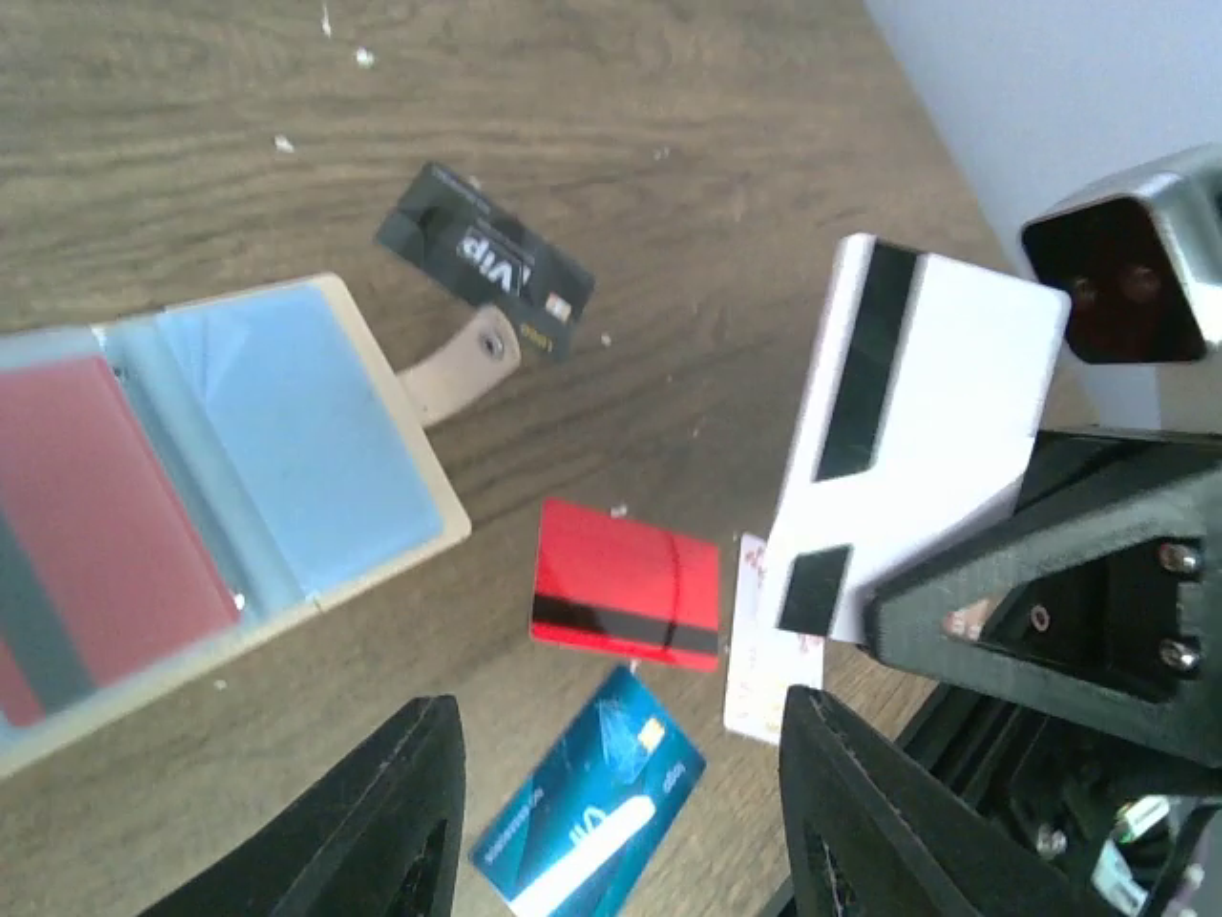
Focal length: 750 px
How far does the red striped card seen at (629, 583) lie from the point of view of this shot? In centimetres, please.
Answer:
Around 29.4 centimetres.
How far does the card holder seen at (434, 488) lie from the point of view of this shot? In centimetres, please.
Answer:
Around 26.1 centimetres.
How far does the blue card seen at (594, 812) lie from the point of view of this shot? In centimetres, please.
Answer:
Around 25.4 centimetres.
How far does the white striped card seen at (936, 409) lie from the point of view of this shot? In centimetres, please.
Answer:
Around 14.6 centimetres.
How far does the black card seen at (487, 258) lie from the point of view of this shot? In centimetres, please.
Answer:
Around 30.7 centimetres.
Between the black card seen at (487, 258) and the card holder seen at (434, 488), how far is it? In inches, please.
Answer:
Around 4.1 inches.
